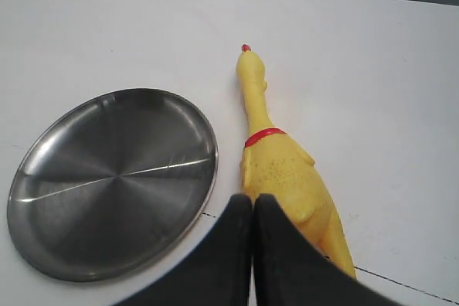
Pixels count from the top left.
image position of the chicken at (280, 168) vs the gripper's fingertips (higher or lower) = higher
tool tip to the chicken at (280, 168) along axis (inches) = 9.4
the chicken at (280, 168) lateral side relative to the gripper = right
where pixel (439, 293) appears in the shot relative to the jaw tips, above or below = below
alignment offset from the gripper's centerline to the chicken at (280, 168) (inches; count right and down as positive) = [1.3, 3.4]
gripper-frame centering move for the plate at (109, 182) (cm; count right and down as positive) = [-16.9, 14.8]
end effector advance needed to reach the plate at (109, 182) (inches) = 12.9
